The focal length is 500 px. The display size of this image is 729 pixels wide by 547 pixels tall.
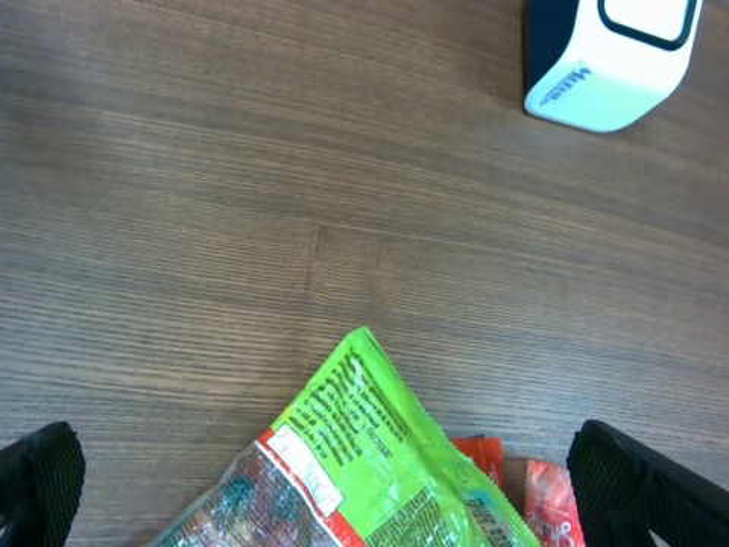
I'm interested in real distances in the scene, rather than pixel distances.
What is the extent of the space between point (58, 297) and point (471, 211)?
0.233 m

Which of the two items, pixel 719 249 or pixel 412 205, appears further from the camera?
pixel 719 249

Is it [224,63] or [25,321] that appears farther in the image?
[224,63]

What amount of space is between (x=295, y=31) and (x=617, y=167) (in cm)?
24.6

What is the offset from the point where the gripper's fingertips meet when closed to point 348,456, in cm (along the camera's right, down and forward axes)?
(0.0, 5.0, 13.1)

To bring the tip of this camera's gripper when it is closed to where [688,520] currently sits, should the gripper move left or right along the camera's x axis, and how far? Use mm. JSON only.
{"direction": "right", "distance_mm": 51}

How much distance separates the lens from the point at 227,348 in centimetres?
24.0

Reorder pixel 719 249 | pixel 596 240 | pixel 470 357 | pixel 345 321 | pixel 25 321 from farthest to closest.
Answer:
pixel 719 249, pixel 596 240, pixel 470 357, pixel 345 321, pixel 25 321

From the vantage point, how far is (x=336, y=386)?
0.230m

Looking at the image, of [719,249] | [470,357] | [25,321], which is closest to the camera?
[25,321]

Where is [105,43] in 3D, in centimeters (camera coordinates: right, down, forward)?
(-13.5, -12.0, 24.7)

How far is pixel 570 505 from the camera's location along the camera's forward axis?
26.5 centimetres

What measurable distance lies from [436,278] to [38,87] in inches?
9.12

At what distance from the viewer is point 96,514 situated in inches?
8.04

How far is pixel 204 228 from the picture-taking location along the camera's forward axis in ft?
0.811

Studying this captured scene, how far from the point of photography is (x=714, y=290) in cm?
37.9

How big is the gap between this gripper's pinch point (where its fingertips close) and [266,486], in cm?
13.2

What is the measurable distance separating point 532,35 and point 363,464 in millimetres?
299

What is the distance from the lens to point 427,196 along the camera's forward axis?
0.991 feet

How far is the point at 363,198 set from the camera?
285 millimetres

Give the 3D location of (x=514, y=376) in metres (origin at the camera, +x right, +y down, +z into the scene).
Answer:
(0.088, 0.061, 0.299)

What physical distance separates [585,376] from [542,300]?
55 millimetres

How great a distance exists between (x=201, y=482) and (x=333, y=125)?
20.3 cm

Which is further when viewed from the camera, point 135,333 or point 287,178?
point 287,178

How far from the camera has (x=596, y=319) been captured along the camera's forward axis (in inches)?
13.04

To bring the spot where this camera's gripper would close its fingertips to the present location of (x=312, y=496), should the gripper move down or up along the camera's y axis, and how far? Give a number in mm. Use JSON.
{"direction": "down", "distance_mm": 64}

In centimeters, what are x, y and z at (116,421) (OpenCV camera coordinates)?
(-11.2, 6.7, 21.4)
